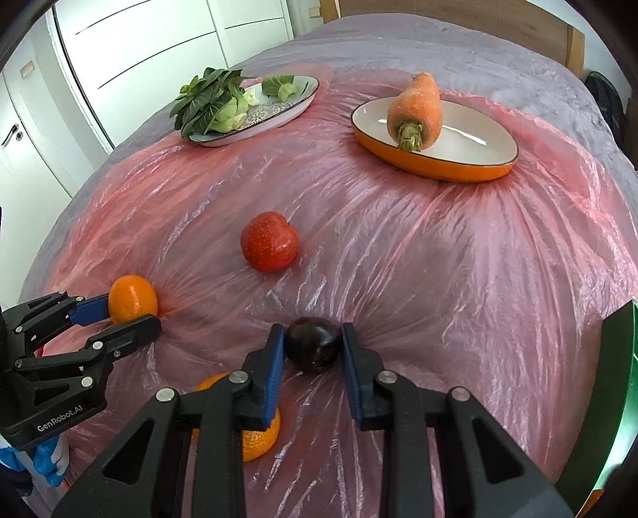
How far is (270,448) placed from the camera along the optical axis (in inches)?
3.50

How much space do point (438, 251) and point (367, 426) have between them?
97mm

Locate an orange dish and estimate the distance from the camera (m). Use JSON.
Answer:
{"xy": [459, 167], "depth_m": 0.143}

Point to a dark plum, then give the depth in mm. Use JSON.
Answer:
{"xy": [314, 344], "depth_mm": 103}

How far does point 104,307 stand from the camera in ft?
0.43

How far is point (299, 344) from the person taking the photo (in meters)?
0.10

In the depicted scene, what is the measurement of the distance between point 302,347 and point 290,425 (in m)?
0.04

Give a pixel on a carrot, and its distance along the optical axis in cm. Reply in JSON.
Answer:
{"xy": [417, 107], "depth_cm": 15.3}

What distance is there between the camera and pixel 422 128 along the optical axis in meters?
0.15

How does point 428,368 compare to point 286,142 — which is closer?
point 428,368

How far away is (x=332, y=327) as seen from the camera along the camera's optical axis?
10.8cm

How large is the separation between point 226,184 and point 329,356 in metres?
0.15

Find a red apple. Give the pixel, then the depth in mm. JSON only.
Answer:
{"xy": [270, 240], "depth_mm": 128}

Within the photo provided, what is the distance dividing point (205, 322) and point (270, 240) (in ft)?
0.20

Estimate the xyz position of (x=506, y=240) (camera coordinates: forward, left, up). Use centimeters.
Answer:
(11.6, -12.1, 1.6)

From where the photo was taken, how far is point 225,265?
148mm

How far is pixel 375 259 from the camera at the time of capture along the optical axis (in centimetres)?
12.8

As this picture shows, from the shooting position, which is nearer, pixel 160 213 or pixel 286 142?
pixel 160 213

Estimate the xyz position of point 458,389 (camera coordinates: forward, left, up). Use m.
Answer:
(0.065, -0.050, -0.042)

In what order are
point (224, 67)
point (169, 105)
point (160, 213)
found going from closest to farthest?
point (160, 213) < point (169, 105) < point (224, 67)

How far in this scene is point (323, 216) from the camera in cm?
15.4
